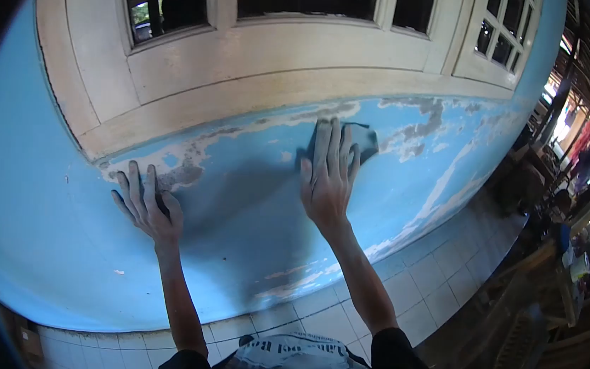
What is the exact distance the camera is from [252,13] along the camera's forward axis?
170mm

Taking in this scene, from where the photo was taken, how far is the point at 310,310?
1290 mm

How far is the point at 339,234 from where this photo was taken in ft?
1.126

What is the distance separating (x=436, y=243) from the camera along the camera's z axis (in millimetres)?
1603

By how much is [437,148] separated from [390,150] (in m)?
0.206

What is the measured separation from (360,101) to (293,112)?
0.342 ft

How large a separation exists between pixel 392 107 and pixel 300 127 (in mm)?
163

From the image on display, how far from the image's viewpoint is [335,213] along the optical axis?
1.096 ft

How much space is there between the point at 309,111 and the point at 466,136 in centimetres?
58.4

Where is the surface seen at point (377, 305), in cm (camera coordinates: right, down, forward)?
(14.5, 21.7, 32.7)

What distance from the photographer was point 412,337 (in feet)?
3.387

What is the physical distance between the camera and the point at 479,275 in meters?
1.357

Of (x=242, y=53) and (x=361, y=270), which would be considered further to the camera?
(x=361, y=270)

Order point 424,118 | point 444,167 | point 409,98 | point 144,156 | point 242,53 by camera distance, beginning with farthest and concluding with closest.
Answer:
1. point 444,167
2. point 424,118
3. point 409,98
4. point 144,156
5. point 242,53

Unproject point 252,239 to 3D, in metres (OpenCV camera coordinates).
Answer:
(-0.099, 0.126, 0.487)

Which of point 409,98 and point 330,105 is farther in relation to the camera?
point 409,98

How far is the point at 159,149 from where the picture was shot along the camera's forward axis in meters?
0.229

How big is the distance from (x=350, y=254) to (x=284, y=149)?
20.1 cm

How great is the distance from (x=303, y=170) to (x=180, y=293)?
0.315m

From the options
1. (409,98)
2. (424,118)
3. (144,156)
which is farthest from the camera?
(424,118)

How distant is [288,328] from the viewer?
1169mm

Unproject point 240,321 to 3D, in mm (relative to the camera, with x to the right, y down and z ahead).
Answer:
(-378, 921, 1231)

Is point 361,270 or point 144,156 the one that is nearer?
point 144,156
